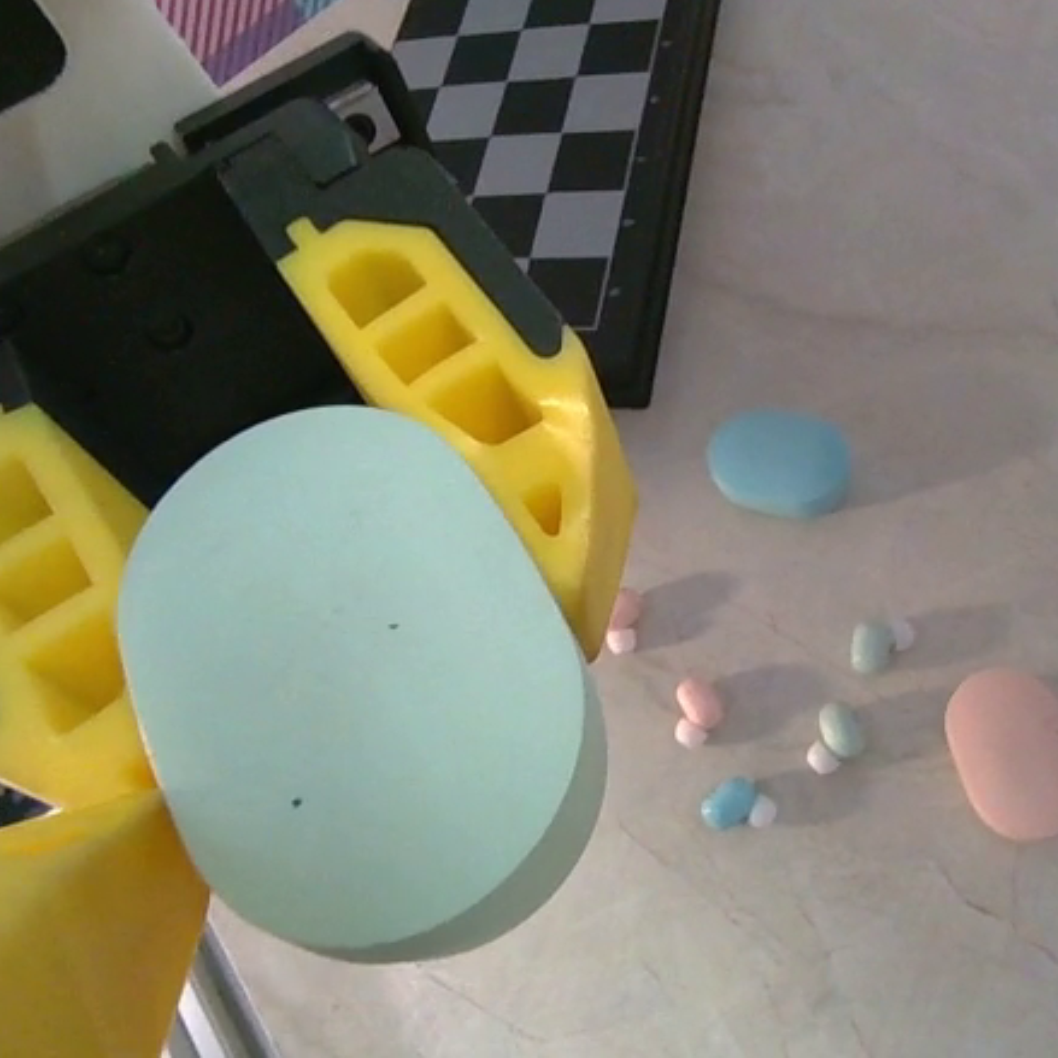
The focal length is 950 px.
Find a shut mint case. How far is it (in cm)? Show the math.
Position in the image: (357, 673)
Edges: (156, 769), (559, 608)
Span in the image = √((559 - 156)² + (769 - 608)²) = 434 px
Physical span ≈ 4.0 cm
Depth = focal length · physical span / span in the image = 950 · 4.0 / 434 = 8.8 cm
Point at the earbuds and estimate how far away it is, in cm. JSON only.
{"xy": [844, 729], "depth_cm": 35.8}
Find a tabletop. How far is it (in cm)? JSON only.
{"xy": [974, 191], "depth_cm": 46.2}
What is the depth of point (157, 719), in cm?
8.9
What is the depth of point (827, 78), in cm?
51.6
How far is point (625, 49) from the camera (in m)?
0.500
